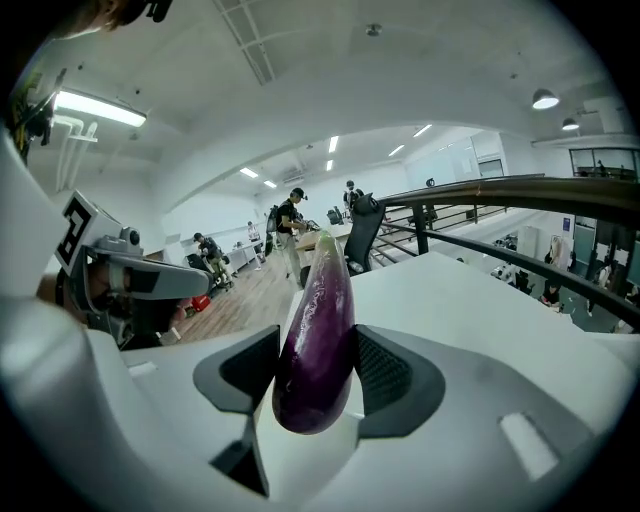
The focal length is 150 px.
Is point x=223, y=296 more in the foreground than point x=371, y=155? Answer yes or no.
yes
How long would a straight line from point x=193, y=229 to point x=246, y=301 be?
about 2.38 m
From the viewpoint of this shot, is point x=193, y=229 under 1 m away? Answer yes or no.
no
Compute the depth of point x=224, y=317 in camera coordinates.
about 2.12 m
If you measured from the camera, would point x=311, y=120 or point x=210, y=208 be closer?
point x=311, y=120
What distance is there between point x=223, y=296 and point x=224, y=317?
about 1.05 m
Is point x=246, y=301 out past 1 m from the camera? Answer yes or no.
yes
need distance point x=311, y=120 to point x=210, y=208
about 3.72 m
